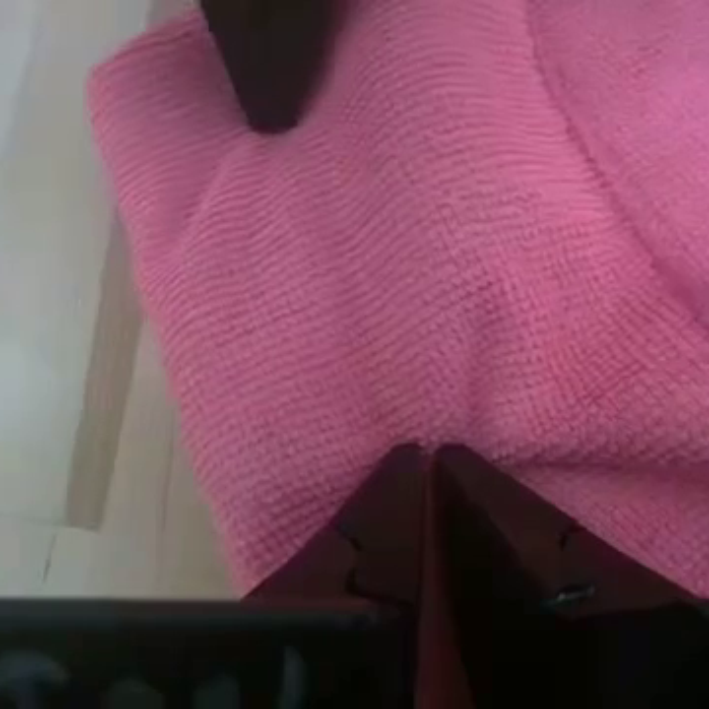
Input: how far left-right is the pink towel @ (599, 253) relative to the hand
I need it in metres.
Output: 0.030 m to the right.
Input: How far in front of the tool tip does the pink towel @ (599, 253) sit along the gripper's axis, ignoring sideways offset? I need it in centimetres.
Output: Approx. 1.5 cm.
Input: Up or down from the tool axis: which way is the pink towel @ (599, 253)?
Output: Up.
